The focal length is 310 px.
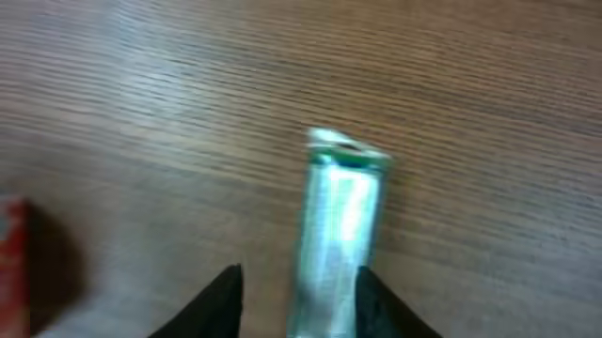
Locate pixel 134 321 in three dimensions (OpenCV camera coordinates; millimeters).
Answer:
(-79, 74, 145)

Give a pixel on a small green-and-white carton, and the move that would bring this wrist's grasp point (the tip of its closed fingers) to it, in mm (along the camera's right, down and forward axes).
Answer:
[340, 236], offset (15, -11, 14)

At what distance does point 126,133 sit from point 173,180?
1.26 inches

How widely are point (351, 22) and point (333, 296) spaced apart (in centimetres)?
11.4

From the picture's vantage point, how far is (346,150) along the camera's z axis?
135 millimetres

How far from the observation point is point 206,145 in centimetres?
14.0

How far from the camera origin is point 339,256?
0.109 meters

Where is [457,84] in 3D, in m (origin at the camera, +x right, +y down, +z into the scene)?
(0.069, -0.036, 0.131)

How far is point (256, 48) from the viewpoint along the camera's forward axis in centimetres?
13.8

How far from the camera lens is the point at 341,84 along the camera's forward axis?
0.444 ft

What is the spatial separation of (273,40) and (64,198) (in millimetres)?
125

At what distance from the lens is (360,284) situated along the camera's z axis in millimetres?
84

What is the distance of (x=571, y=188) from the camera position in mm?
128

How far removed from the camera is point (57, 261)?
14.7cm

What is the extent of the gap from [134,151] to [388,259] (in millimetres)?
127
